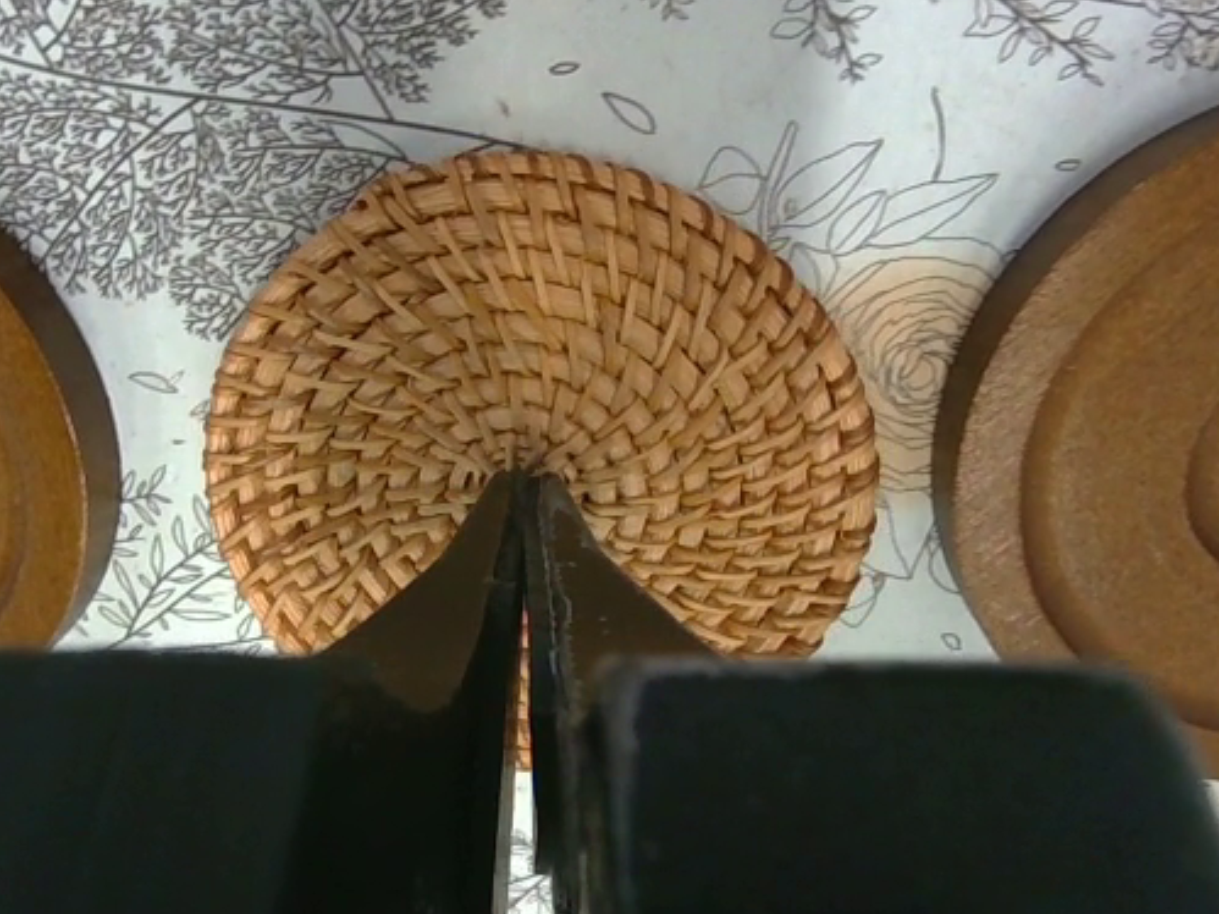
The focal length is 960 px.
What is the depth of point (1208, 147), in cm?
12.2
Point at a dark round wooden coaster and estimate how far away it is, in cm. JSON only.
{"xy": [1122, 404], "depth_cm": 13.6}
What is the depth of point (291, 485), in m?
0.154
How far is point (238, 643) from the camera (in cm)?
17.2
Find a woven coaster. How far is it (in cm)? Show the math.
Position in the image: (504, 311)
Opposite edges: (214, 402), (866, 405)
Size in pixels = √((866 - 214)² + (405 - 402)²) = 652 px
Real size ≈ 10.1 cm
Distance from the camera = focal length × real size / size in pixels = 960 × 10.1 / 652 = 14.9 cm
